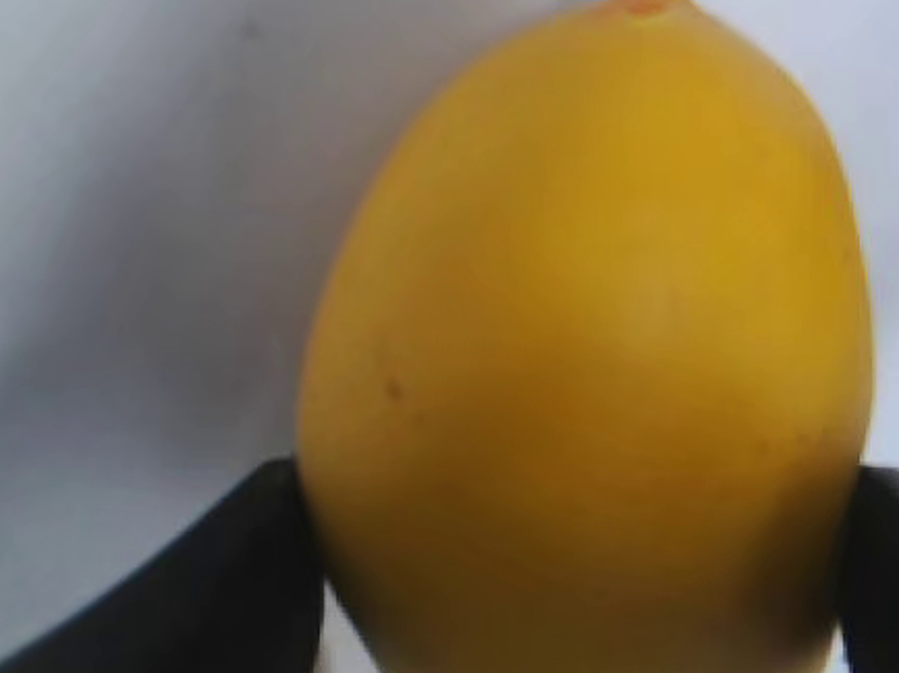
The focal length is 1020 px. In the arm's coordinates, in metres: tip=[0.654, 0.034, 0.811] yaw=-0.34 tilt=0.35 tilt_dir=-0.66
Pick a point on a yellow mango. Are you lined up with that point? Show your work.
Yellow mango: at (588, 322)
Where the gripper would land: (575, 534)
Offset right in the image ≈ -0.005 m
Offset up in the image ≈ 0.038 m
Image right, in the arm's axes = (cos(yaw), sin(yaw)) = (cos(-0.34), sin(-0.34)) = (0.943, -0.333)
Image up, in the arm's axes = (-sin(yaw), cos(yaw)) = (0.333, 0.943)
Move = offset right × image right + offset up × image up = -0.005 × (0.943, -0.333) + 0.038 × (0.333, 0.943) = (0.008, 0.037) m
New position = tip + move = (0.654, 0.034) + (0.008, 0.037) = (0.662, 0.071) m
Length of the move = √(0.008² + 0.037²) = 0.038 m
Lined up (within 0.02 m)? 0.038 ≥ 0.02, so no
